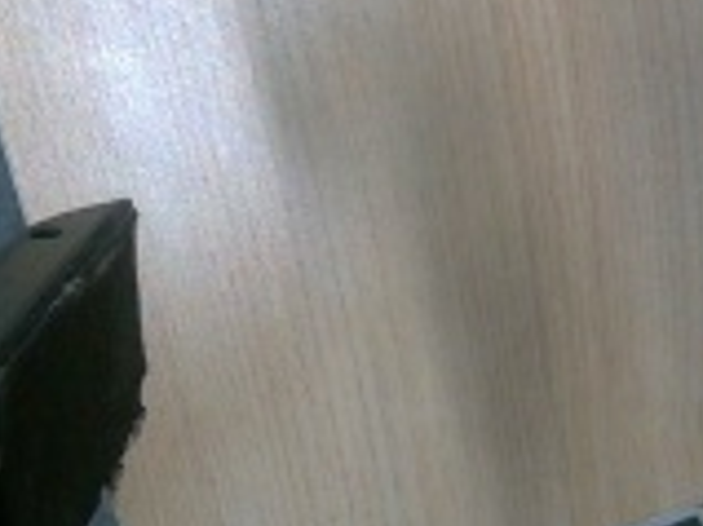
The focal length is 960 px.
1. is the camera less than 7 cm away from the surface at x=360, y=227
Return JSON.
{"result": false}
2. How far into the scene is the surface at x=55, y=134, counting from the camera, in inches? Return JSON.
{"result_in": 6}
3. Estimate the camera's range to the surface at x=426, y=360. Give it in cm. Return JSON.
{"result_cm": 16}
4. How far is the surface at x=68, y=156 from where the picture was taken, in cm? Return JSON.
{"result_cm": 15}
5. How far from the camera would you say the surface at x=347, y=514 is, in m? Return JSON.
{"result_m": 0.17}
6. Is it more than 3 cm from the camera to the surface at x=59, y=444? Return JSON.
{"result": true}
